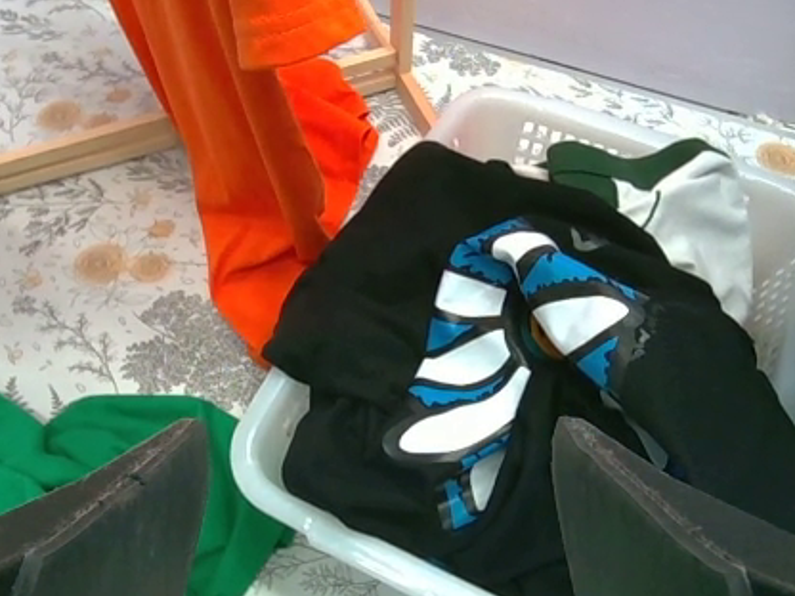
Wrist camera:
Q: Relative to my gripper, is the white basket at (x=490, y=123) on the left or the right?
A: Right.
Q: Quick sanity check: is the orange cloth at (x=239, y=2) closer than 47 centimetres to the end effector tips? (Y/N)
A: Y.
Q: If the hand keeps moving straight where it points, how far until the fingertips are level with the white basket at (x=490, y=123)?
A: Approximately 385 millimetres.
